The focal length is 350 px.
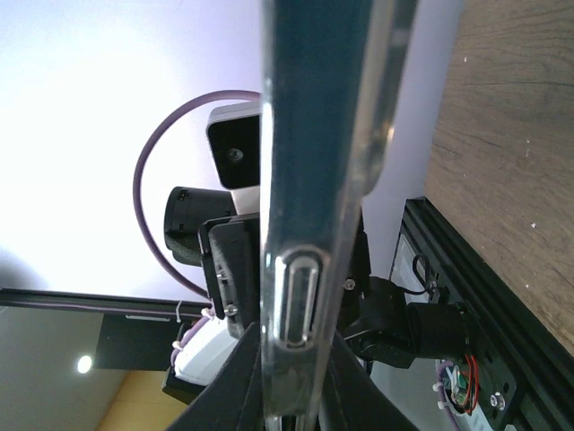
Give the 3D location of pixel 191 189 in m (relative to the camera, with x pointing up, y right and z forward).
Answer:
(0.022, -0.080, 0.297)

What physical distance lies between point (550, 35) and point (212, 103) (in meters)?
0.467

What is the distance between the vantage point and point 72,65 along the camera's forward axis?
58.8 cm

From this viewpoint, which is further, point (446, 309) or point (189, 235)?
point (446, 309)

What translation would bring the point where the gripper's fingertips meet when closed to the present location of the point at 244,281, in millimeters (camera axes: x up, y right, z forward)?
(5, -20, 61)

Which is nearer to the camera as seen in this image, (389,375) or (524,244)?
(524,244)

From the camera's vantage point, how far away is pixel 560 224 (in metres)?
0.279

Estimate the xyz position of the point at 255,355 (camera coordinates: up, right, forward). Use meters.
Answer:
(-0.029, -0.006, 0.071)

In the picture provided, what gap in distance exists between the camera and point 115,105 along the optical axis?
61.5cm

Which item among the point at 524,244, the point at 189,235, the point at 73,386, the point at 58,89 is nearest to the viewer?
the point at 189,235

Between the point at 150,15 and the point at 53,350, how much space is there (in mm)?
3100

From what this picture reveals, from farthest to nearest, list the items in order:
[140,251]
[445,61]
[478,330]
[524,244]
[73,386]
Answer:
[73,386], [140,251], [445,61], [478,330], [524,244]

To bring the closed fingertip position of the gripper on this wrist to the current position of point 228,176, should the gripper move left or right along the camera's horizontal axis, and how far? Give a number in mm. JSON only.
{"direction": "left", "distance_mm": 34}

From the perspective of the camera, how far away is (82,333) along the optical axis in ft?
10.090

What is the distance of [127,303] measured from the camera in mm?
802

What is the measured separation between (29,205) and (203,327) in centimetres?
53.0

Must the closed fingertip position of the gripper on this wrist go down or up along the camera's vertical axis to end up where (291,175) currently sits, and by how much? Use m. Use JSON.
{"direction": "up", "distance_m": 0.039}

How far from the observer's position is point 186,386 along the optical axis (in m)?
0.445

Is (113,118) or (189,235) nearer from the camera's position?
(189,235)

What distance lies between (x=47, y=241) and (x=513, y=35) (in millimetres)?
871

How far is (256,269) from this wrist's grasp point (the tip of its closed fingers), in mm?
71

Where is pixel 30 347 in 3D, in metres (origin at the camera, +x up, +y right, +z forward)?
(-0.974, -1.885, 2.564)

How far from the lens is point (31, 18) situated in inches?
22.06

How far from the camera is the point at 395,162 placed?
64.0 centimetres

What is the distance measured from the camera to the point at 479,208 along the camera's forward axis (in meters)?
0.404

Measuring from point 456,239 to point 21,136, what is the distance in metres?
0.759

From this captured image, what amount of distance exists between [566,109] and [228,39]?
18.67 inches
